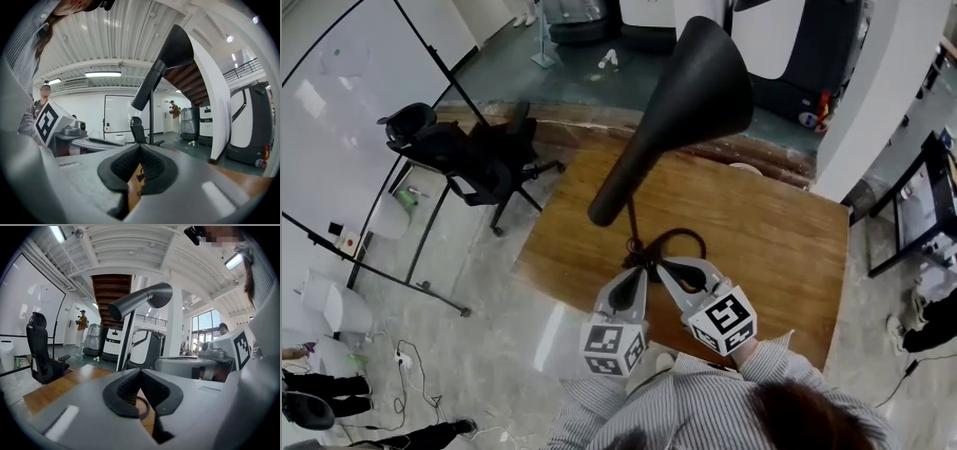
Find which of pixel [96, 118] and pixel [128, 97] lies farther from the camera. -> pixel [96, 118]
Find which of pixel [93, 98] and pixel [165, 101] lies farther from the camera. -> pixel [165, 101]
Find which of pixel [146, 123] and pixel [102, 101] lies farther from the camera. -> pixel [102, 101]
How far does pixel [165, 101] sit from pixel [146, 123] (feet)? No need to be exact. Don't use digits. -> eight feet
What depth does the camera see pixel [165, 88] at (feet)? No need to be exact. Don't use digits. -> eleven feet
